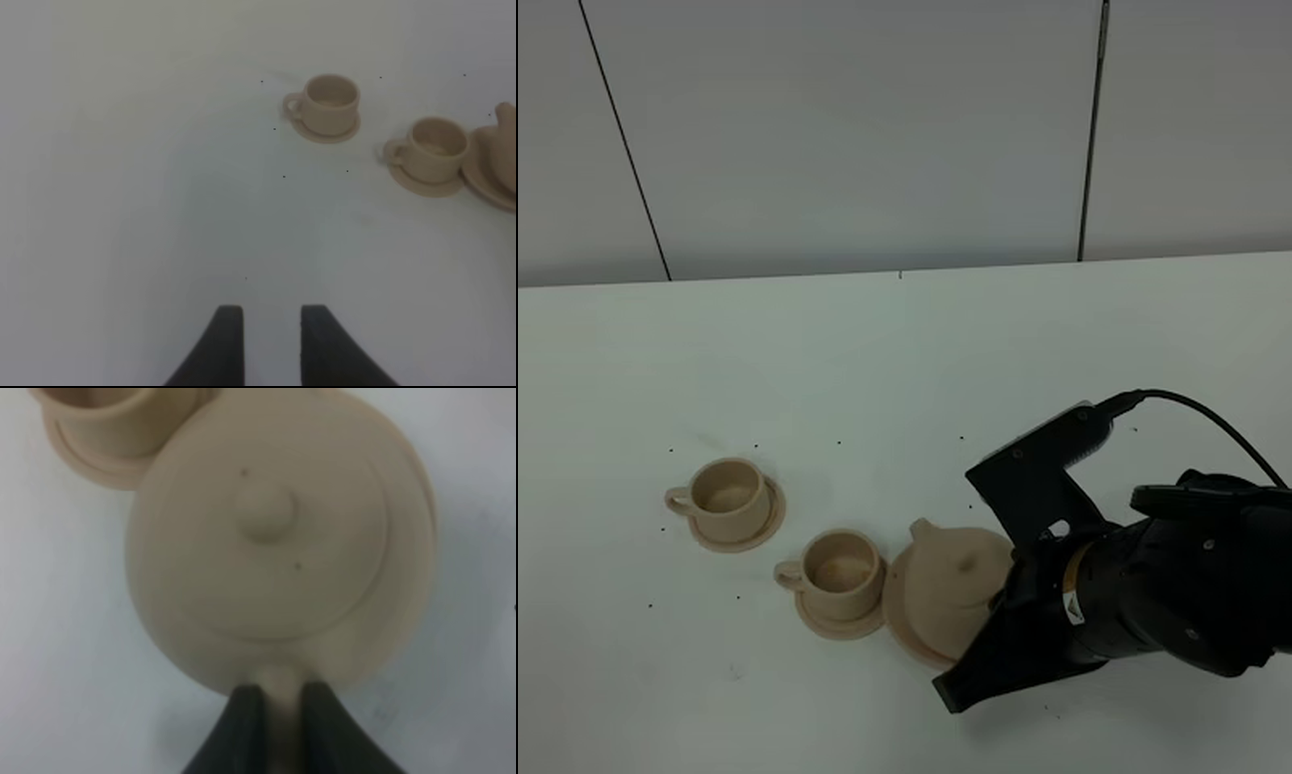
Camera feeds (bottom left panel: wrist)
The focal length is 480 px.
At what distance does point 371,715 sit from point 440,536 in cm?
7.0

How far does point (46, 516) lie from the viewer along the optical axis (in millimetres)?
192

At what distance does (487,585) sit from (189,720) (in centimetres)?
12.1

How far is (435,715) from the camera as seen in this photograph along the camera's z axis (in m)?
0.176

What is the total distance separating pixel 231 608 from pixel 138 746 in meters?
0.073

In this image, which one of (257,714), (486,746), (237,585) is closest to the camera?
(257,714)

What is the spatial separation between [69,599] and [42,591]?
11 millimetres

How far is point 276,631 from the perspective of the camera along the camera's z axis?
0.146 metres

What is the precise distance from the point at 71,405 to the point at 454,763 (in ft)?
0.599

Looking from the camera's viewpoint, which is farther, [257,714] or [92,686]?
[92,686]

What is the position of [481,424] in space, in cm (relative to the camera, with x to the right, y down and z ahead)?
(8.5, -6.0, 18.6)

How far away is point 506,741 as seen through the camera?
0.569 ft

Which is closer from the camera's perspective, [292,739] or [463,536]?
[292,739]

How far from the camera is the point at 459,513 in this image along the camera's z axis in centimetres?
18.2

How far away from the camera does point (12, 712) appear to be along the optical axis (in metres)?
0.184

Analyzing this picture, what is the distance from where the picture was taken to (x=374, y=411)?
7.10 inches

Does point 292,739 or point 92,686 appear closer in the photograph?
point 292,739

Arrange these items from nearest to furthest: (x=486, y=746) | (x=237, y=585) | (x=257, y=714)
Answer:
(x=257, y=714) < (x=237, y=585) < (x=486, y=746)

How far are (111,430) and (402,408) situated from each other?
0.355 feet

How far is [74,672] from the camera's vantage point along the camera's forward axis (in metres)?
0.185

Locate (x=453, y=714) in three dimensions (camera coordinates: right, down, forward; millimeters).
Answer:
(71, 47, 176)

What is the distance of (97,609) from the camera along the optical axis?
187 millimetres

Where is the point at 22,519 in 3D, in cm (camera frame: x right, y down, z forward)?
(-9.2, -2.5, 19.3)
